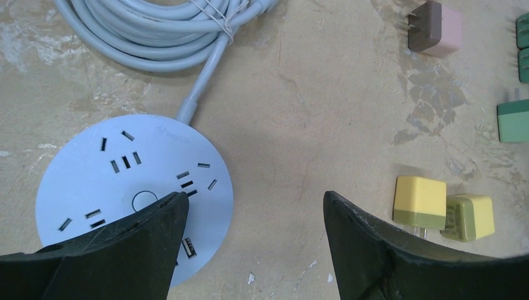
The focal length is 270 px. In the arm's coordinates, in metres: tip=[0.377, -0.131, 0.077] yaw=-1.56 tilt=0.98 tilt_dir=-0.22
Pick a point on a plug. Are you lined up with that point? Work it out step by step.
Plug: pixel (434, 21)
Spot straight below the gripper: (231, 193)
Offset right in the picture ≈ 0.184 m
Offset up in the picture ≈ 0.160 m
Picture right, in the arm's axes = (cos(yaw), sin(yaw)) = (cos(-1.56), sin(-1.56)) = (0.011, -1.000)
Picture up, in the arm's axes = (-sin(yaw), cos(yaw)) = (1.000, 0.011)
Move = offset right × picture right + offset up × picture up = 0.184 × (0.011, -1.000) + 0.160 × (1.000, 0.011) = (0.162, -0.182) m
New position = tip + move = (0.377, -0.131) + (0.162, -0.182) = (0.539, -0.313) m
Length of the move = √(0.162² + (-0.182)²) = 0.244 m
Lined up (within 0.02 m)? 0.244 ≥ 0.02, so no
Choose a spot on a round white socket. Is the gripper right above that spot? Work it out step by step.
Round white socket: pixel (138, 157)
Spot straight below the gripper: (231, 193)
Offset right in the picture ≈ -0.063 m
Offset up in the picture ≈ 0.023 m
Picture right, in the arm's axes = (cos(yaw), sin(yaw)) = (cos(-1.56), sin(-1.56)) = (0.011, -1.000)
Picture up, in the arm's axes = (-sin(yaw), cos(yaw)) = (1.000, 0.011)
Move = offset right × picture right + offset up × picture up = -0.063 × (0.011, -1.000) + 0.023 × (1.000, 0.011) = (0.022, 0.063) m
New position = tip + move = (0.377, -0.131) + (0.022, 0.063) = (0.399, -0.068) m
Length of the move = √(0.022² + 0.063²) = 0.067 m
Lined up (within 0.02 m)? 0.067 ≥ 0.02, so no
